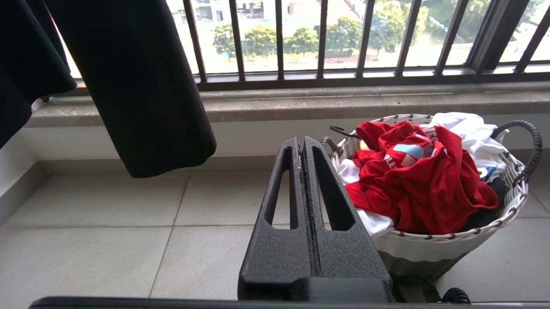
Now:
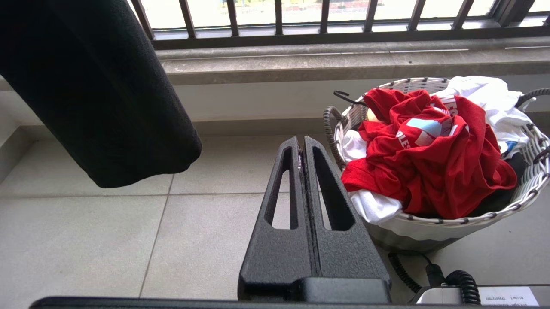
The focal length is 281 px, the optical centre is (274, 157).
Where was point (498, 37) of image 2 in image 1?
[475, 82]
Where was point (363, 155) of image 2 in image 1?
[357, 179]
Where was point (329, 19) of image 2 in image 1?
[325, 67]
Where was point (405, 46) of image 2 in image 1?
[394, 89]
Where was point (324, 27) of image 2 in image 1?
[321, 73]
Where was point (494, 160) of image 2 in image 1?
[474, 181]
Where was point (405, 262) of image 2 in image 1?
[405, 291]
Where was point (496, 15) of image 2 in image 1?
[472, 64]
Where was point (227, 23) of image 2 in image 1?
[235, 70]
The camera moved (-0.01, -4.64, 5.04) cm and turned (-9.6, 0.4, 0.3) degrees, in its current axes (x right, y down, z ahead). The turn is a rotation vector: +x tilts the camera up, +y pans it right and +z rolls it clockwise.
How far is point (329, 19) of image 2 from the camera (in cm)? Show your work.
In image 1: (325, 67)
Lens distortion: small
Without the rotation = (325, 67) rotated by (9.6, -0.4, -0.3) degrees = (326, 11)
Shift in y = 11 - 19 = -8 px, too small to triangulate
Estimated depth ≈ 80.1 cm
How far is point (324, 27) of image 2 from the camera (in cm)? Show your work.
In image 1: (321, 73)
Lens distortion: small
Without the rotation = (321, 73) rotated by (9.6, -0.4, -0.3) degrees = (322, 18)
Shift in y = 18 - 27 = -9 px, too small to triangulate
Estimated depth ≈ 77.5 cm
